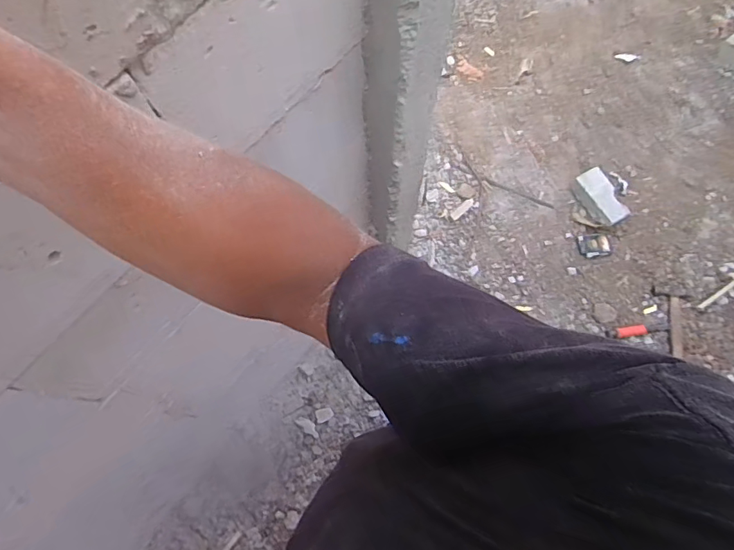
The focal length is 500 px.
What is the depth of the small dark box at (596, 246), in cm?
161.2
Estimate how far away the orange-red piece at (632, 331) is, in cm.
151.6
